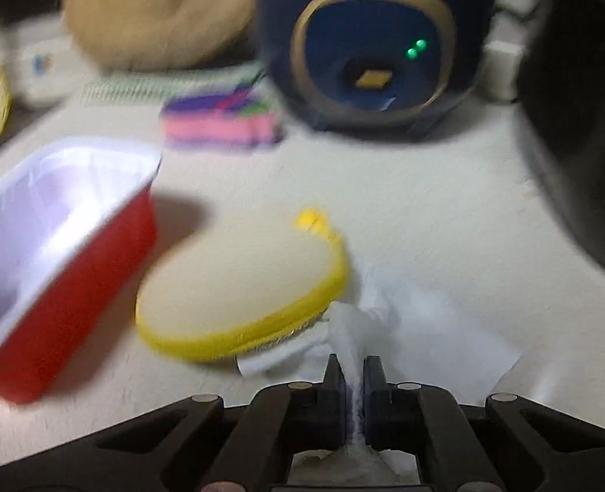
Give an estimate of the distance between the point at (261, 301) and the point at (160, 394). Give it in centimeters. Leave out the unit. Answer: 6.9
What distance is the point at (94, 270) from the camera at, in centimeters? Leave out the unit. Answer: 21.6
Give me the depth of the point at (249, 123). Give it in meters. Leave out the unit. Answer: 0.352
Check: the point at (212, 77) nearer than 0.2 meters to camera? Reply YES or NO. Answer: NO
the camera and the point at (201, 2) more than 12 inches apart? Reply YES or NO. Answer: YES
